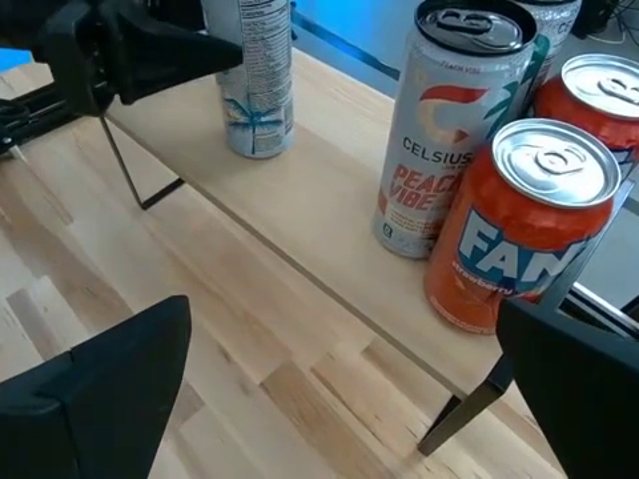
the orange Fanta can at pixel <526, 221> est. width:
6.1cm.
the orange Fanta can at pixel <526, 221> tip-to-tip length:
12.5cm.
distance from camera to the orange Fanta can at pixel <526, 221>:
18.2cm.
